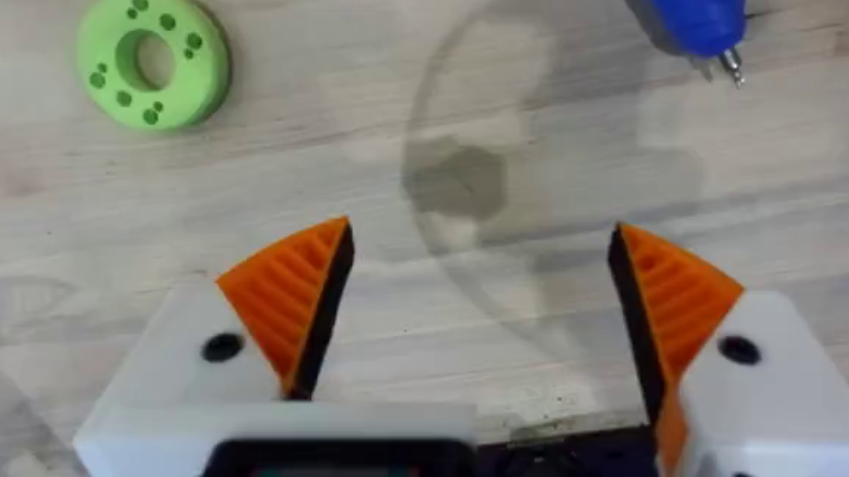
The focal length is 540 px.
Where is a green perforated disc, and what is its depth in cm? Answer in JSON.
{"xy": [140, 12], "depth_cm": 32.8}
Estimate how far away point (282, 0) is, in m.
0.344
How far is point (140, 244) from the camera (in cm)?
38.5
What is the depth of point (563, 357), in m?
0.393
